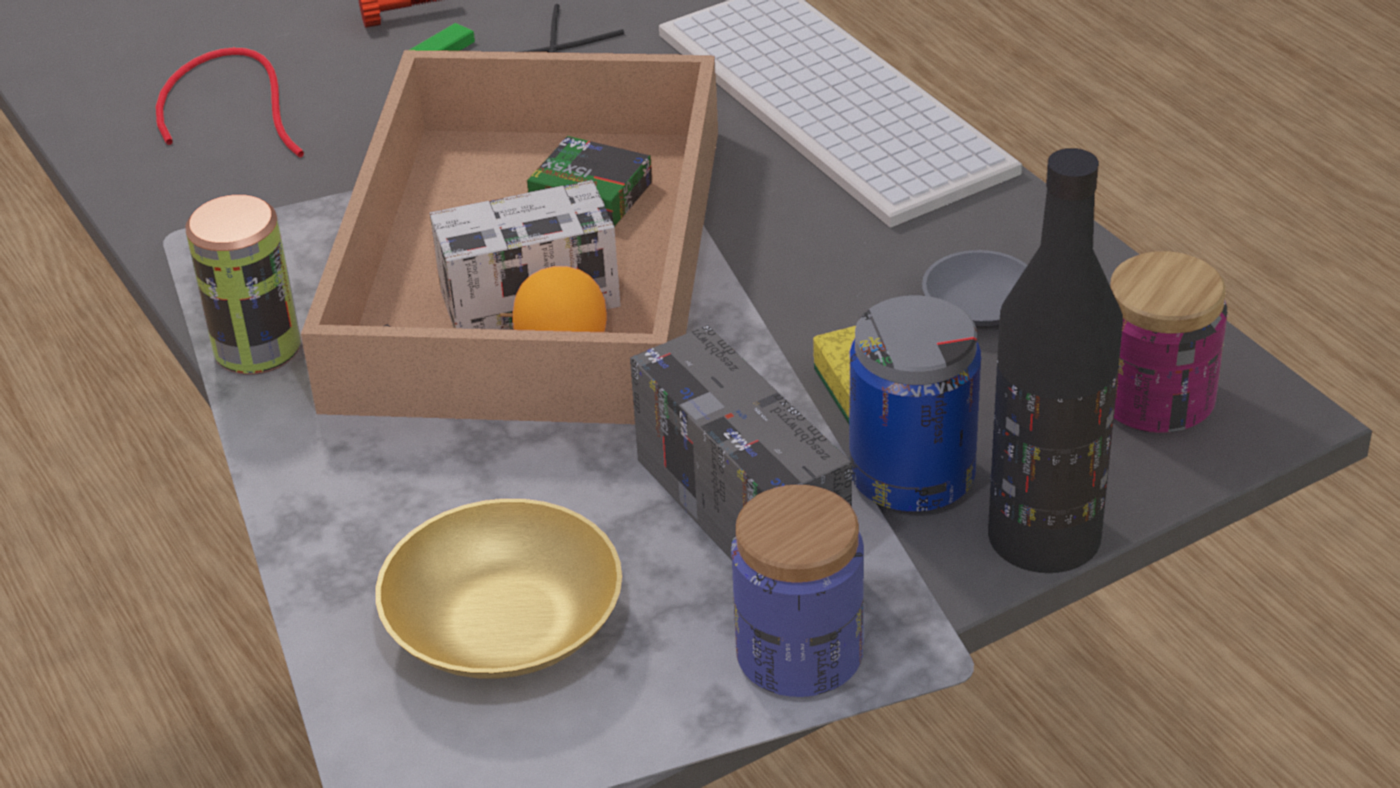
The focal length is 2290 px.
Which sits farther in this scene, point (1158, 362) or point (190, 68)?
point (190, 68)

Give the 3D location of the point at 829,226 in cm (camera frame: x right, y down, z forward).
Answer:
(10.3, -13.3, 182.2)

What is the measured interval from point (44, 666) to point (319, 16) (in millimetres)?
1021

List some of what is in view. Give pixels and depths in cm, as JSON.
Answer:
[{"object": "bowl", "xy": [499, 587], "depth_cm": 151.4}, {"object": "box", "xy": [519, 249], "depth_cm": 168.4}]

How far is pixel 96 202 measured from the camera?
188.9 centimetres

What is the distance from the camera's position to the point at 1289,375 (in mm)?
1657

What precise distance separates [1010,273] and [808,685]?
0.458m

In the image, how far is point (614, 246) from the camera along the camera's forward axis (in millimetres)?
1707

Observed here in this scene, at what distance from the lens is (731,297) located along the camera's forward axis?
1753mm

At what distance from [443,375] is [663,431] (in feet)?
0.597

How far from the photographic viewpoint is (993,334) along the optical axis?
170.8cm

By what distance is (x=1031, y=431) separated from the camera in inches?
56.64

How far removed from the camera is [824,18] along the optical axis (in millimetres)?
2041

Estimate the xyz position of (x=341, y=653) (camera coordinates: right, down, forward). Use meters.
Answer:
(-0.232, 0.168, 1.479)

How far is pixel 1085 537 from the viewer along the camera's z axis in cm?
150.0

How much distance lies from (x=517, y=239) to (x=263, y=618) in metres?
1.231

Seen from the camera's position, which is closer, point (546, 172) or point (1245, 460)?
point (1245, 460)

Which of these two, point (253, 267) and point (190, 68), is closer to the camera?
point (253, 267)
